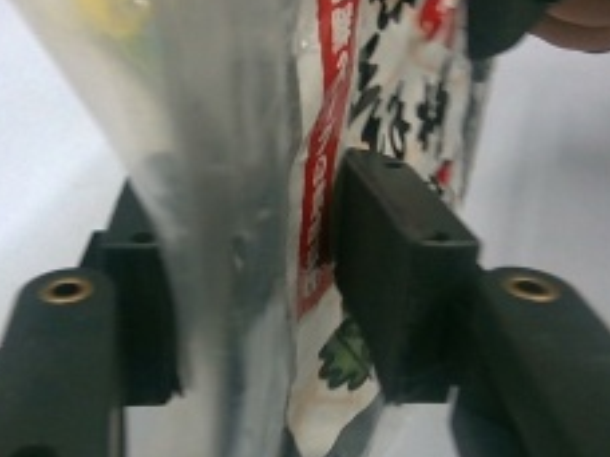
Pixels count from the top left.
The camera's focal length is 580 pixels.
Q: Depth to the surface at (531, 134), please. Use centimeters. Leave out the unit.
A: 36.4
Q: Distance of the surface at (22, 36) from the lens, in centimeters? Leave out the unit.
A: 35.6
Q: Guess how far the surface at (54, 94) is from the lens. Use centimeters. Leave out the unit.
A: 31.7
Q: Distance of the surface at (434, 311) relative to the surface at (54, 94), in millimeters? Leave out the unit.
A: 298
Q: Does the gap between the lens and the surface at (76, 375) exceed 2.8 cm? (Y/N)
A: Y
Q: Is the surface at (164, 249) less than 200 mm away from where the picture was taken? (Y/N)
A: Y
